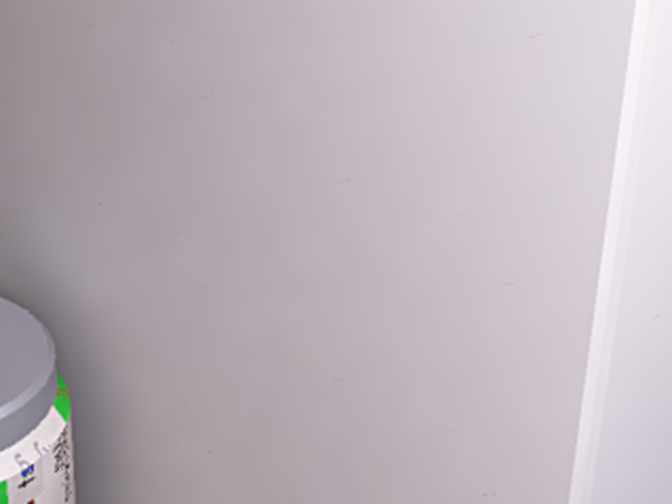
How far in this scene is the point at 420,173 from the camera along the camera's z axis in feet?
1.275

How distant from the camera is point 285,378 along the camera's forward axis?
18.01 inches

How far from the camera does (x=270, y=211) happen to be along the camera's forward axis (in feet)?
1.445

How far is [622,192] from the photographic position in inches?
13.63

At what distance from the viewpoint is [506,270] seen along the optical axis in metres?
0.375

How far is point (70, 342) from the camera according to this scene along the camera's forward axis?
554 millimetres

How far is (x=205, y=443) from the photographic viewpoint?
1.648ft

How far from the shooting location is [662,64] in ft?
1.092

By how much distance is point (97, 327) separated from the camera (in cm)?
53.5
